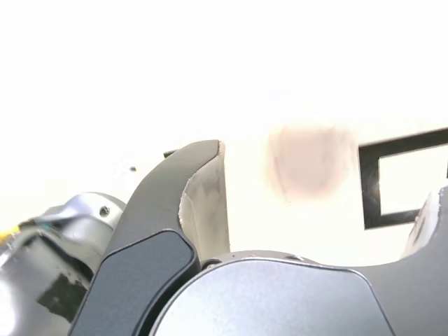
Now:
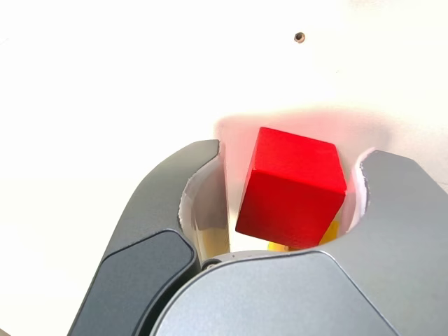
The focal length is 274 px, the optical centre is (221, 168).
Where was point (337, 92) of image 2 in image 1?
out of view
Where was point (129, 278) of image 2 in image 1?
on the gripper
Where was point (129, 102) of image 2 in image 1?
out of view
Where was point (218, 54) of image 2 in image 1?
out of view
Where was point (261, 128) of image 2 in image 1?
out of view
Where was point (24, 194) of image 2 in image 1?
out of view
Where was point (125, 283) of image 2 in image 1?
on the gripper
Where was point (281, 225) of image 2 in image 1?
out of view
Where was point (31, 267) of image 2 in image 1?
out of view
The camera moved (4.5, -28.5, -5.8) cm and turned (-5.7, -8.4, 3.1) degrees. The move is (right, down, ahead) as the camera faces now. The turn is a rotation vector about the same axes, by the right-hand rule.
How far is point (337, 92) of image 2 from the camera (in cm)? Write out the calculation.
Match in image 1: out of view, so can't triangulate
Estimated depth ≈ 12.6 cm
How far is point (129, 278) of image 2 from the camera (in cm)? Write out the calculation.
Match in image 1: it moves with the camera, so can't triangulate
Estimated depth ≈ 6.4 cm
